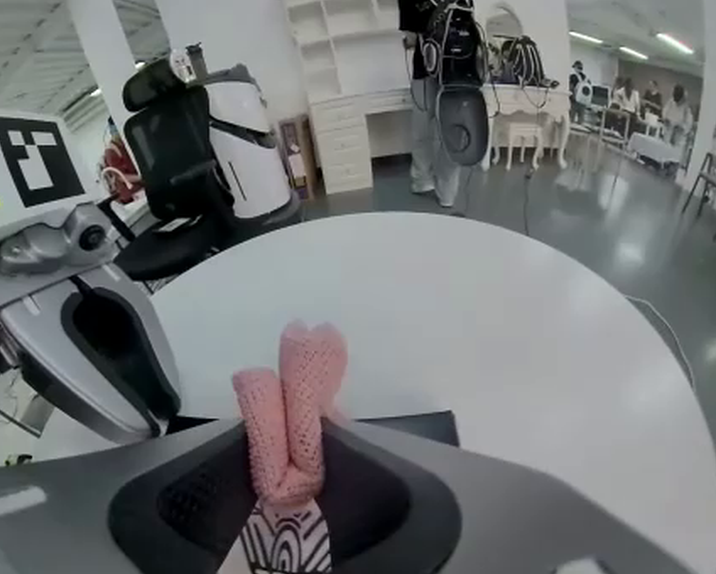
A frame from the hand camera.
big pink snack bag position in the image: not in frame
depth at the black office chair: 0.89 m
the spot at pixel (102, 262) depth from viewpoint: 0.11 m
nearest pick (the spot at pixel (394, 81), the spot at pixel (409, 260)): the spot at pixel (409, 260)
